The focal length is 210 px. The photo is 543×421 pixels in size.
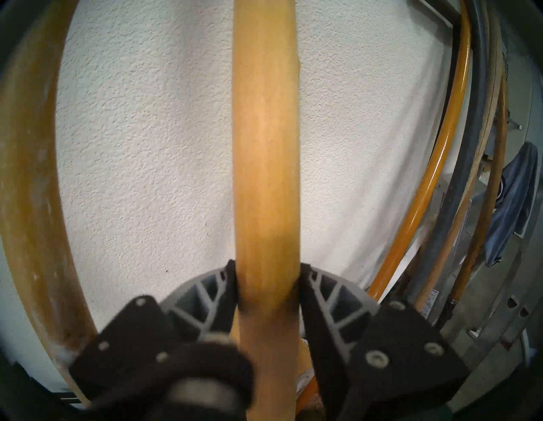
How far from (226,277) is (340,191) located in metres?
0.313

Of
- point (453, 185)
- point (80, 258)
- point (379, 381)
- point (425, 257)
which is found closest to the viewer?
point (379, 381)

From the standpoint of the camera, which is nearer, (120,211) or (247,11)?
(247,11)

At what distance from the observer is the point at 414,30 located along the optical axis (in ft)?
0.874

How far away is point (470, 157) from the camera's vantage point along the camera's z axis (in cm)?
31.0

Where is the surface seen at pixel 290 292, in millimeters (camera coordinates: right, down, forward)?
(10, 42, 103)

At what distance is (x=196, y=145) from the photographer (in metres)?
0.211

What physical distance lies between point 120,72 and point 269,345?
0.230 metres

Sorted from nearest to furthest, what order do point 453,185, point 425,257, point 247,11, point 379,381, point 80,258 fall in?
point 379,381 < point 247,11 < point 80,258 < point 453,185 < point 425,257

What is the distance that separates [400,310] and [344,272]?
54.8 cm

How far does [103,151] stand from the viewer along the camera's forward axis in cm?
17.0

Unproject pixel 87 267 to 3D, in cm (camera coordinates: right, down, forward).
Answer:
(-21.7, 6.9, 21.1)

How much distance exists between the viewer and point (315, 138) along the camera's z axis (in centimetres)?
28.3

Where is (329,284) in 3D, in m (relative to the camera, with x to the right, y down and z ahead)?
(0.029, 0.036, 0.097)

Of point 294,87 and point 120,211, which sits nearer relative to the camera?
point 294,87

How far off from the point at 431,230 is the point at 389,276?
19.8 cm

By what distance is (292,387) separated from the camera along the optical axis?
0.111 meters

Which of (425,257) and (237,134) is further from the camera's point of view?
(425,257)

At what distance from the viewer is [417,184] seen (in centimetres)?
52.6

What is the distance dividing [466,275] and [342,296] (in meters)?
0.707

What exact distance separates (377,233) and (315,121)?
406mm

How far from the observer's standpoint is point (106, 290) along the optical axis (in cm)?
23.7

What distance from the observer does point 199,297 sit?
0.298ft
